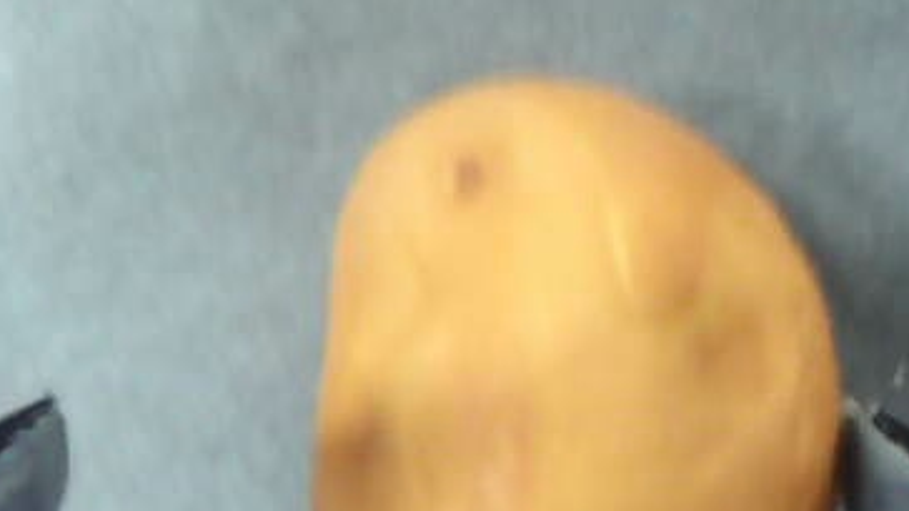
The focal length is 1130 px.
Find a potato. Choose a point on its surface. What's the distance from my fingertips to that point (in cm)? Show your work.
Where the fingertips would meet: at (472, 427), depth ≈ 13.4 cm
Potato: at (572, 457), depth ≈ 10.5 cm
Ahead = object depth - fingertip depth = 10.5 - 13.4 = -2.9 cm
Right of the fingertips ≈ 0.9 cm
Down from the fingertips ≈ -0.3 cm
Distance = √(ahead² + right² + down²) = √((-2.9)² + 0.9² + (-0.3)²) = 3.1 cm
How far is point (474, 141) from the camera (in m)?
0.12
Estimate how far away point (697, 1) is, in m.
0.17
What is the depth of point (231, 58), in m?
0.18
